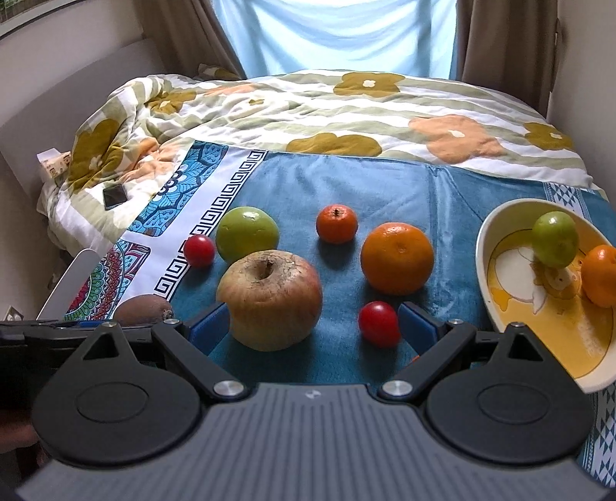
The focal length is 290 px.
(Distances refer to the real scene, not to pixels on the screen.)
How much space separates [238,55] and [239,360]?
1731mm

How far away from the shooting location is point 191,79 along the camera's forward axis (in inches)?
51.08

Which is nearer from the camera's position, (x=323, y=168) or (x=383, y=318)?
(x=383, y=318)

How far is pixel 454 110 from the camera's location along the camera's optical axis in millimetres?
820

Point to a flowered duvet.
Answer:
[346, 112]

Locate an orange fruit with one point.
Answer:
(600, 276)

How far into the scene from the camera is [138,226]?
0.319 metres

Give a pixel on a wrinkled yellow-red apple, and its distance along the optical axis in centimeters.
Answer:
[269, 298], 16.9 centimeters

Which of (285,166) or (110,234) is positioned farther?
(110,234)

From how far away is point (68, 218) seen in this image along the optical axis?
26.13 inches

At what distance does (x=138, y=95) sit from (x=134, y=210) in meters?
0.553

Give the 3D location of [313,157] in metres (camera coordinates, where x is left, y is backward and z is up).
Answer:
(-0.003, -0.374, 0.107)

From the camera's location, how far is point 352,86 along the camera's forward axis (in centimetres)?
101.9

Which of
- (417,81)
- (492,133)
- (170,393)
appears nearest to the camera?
(170,393)

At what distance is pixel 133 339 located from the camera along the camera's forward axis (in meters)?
0.076

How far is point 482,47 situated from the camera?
36.49 inches

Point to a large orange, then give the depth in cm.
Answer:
(397, 258), 19.9 cm

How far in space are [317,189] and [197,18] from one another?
5.171 ft

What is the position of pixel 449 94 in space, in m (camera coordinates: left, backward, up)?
(-0.520, -0.896, 0.539)

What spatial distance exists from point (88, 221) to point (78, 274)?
55.8 cm

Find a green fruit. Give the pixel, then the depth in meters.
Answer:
(556, 239), 0.184 meters

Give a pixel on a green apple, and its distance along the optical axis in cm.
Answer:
[247,233], 23.2 cm

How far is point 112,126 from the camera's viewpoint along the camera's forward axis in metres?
0.787
